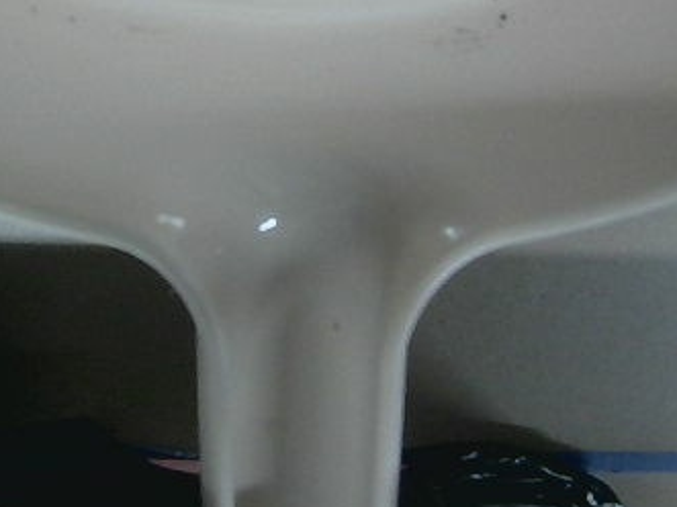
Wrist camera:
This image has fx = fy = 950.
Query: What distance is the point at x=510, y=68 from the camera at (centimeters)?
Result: 16.1 cm.
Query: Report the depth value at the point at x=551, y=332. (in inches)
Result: 10.7 in.
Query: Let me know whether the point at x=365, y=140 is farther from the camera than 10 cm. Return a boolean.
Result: True
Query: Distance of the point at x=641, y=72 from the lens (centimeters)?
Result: 15.4 cm.
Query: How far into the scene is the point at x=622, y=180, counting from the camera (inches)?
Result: 5.6 in.
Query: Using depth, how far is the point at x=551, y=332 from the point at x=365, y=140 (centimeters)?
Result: 13.4 cm.
